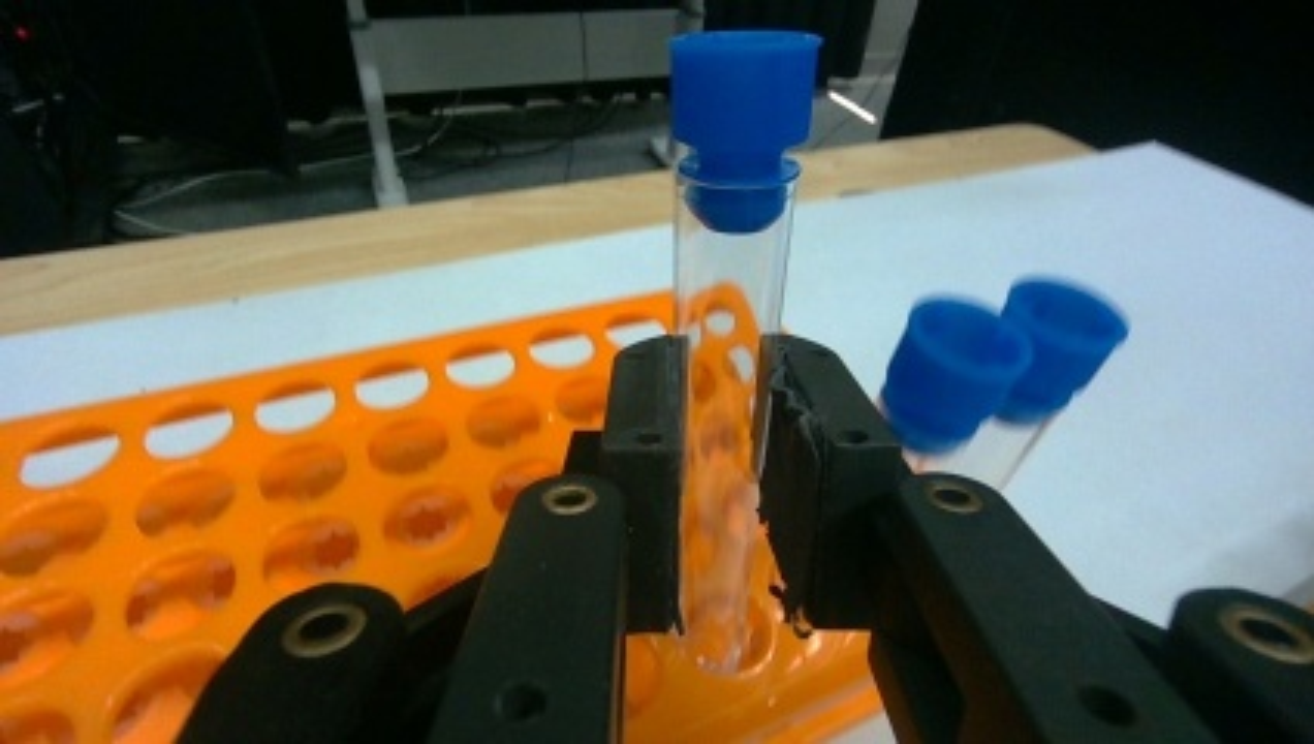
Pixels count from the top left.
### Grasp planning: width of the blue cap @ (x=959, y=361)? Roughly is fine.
15 millimeters

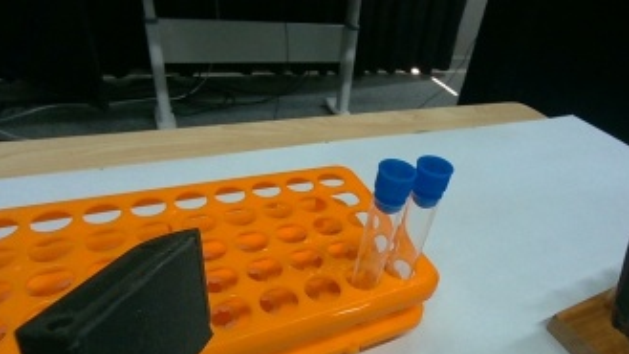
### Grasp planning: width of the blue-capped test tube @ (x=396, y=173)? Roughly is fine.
15 millimeters

